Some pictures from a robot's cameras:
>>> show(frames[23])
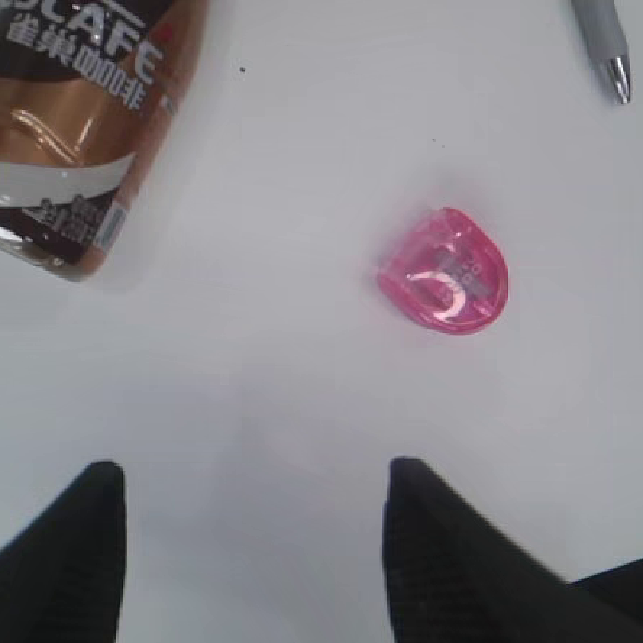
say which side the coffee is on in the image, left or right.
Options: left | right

left

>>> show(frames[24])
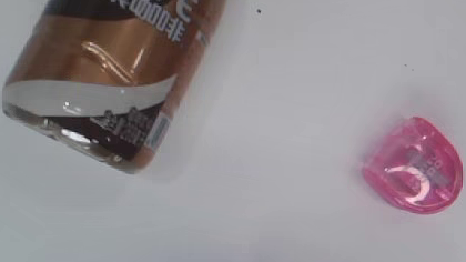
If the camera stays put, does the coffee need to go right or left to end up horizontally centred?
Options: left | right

right

